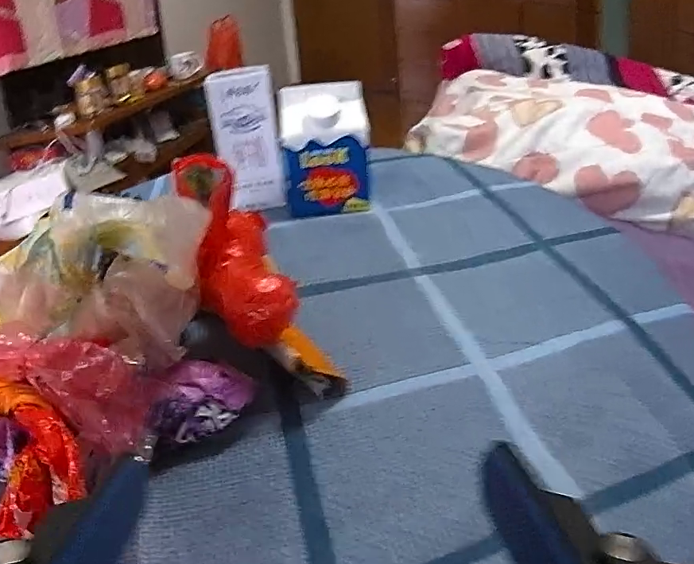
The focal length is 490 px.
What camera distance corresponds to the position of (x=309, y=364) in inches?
8.86

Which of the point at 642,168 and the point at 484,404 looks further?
the point at 642,168

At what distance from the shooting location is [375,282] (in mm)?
335

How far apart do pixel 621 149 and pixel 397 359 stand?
673 mm

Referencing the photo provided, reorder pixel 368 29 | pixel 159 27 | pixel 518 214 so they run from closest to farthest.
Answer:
pixel 518 214, pixel 159 27, pixel 368 29

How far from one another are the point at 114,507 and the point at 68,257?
0.460ft

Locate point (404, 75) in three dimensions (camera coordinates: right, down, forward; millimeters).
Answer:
(421, -1460, 3266)

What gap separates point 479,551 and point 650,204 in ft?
2.365

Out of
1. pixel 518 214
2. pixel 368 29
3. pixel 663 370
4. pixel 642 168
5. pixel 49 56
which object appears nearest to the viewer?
pixel 663 370

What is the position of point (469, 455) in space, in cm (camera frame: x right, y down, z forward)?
(5.7, 7.8, 21.0)

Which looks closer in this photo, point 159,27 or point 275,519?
point 275,519

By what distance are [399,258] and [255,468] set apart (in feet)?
0.650

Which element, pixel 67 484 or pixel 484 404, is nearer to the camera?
pixel 67 484

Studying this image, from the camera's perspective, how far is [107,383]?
0.572 feet

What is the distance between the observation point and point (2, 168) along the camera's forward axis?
4.358 feet

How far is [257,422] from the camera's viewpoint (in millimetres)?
236

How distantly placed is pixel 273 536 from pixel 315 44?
13.550 ft

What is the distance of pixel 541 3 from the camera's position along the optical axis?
2.659m

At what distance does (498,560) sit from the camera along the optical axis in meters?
0.158

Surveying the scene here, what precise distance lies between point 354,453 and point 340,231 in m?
0.220

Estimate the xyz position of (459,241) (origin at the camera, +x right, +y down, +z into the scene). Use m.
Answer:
(0.088, -0.032, 0.375)

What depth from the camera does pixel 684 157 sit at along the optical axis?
680mm

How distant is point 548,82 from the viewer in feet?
4.436
